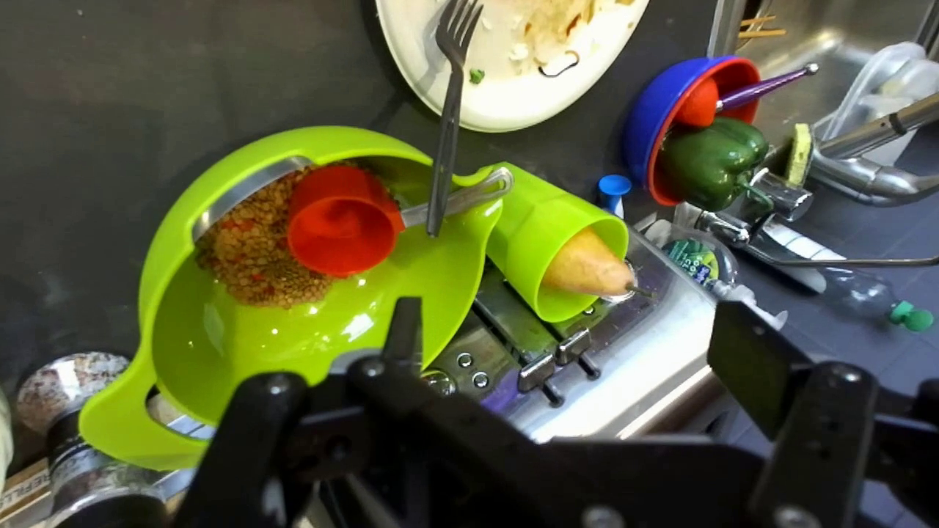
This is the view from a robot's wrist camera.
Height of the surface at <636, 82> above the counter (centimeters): 0
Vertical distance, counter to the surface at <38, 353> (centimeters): 0
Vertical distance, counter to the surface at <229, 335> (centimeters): 3
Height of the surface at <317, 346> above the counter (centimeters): 5
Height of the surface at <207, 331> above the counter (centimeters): 4
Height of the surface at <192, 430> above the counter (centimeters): 8
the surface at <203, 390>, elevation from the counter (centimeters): 7
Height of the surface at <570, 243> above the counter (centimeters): 10
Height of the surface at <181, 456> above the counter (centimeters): 8
